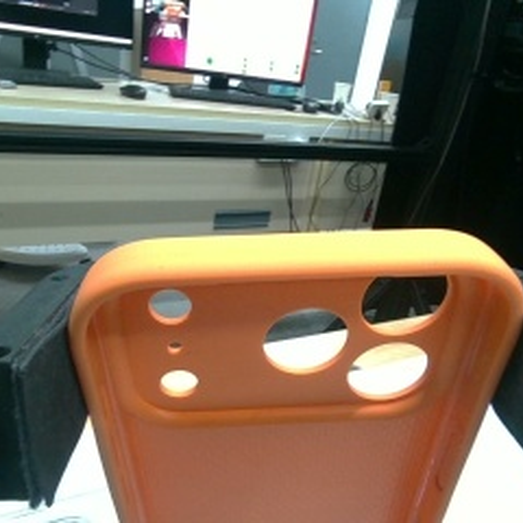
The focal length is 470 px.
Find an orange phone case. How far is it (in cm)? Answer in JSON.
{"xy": [247, 439], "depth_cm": 9.0}
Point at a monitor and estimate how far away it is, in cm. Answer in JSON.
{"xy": [223, 40], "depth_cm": 170.5}
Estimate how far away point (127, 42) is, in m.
1.617
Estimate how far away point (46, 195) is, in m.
1.351
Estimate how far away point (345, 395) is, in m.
0.087
